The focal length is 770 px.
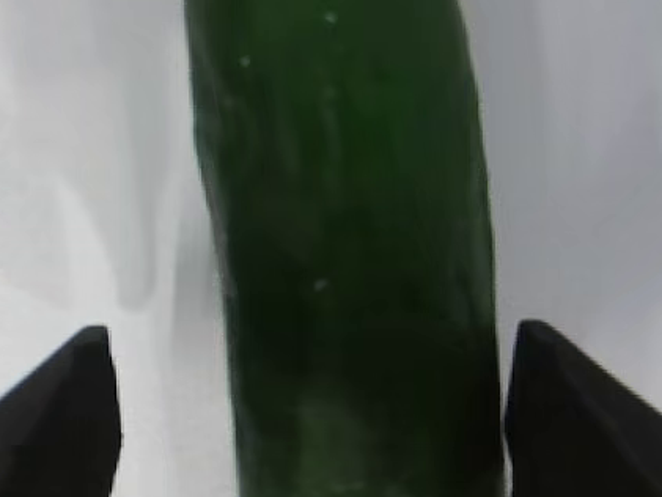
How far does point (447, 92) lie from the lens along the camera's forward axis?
0.10 m

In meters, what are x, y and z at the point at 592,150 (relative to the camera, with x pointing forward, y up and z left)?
(0.125, 0.016, -0.042)

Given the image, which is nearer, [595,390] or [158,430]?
[595,390]

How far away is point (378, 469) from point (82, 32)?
79mm

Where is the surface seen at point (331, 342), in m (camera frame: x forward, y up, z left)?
(0.101, -0.012, 0.000)

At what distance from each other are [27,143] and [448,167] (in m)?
0.07

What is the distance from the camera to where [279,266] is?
10.0 centimetres

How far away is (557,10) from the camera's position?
0.12 metres

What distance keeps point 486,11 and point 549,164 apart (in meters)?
0.03

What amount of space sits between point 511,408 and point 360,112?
0.169ft

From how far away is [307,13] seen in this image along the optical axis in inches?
3.67

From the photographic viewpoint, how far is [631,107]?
12.3 centimetres

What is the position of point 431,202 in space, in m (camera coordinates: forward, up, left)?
(0.100, 0.006, -0.013)

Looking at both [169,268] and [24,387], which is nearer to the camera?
[24,387]

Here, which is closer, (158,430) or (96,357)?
(96,357)

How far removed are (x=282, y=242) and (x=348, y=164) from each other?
0.01m

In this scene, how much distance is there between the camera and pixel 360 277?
0.10 meters

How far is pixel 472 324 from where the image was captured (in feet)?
0.35

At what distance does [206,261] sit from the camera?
5.33 inches

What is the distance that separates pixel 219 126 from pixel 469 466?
5.8 centimetres

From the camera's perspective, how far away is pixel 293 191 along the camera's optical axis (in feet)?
0.32
